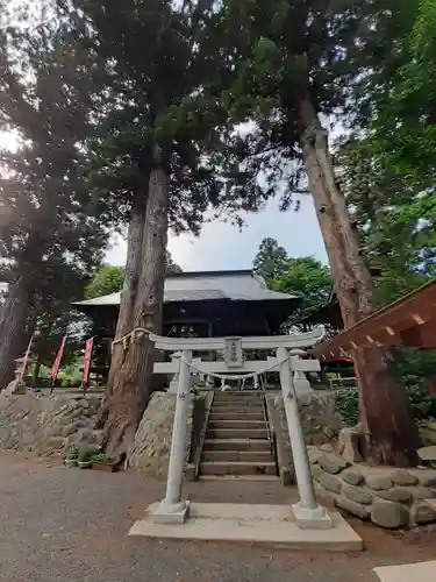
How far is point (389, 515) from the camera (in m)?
3.293
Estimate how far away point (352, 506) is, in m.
3.598
